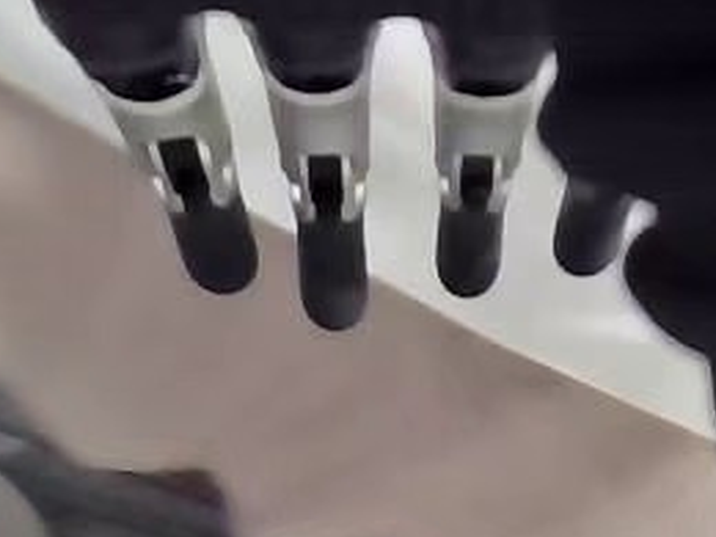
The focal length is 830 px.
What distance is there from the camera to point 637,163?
6.5 cm

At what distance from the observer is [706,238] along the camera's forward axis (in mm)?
64

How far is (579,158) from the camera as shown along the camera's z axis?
0.071m

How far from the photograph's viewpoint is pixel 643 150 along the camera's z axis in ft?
0.210

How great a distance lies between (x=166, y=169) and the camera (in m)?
0.142

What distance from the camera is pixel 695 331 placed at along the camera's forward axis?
68 mm

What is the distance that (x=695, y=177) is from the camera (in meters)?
0.061
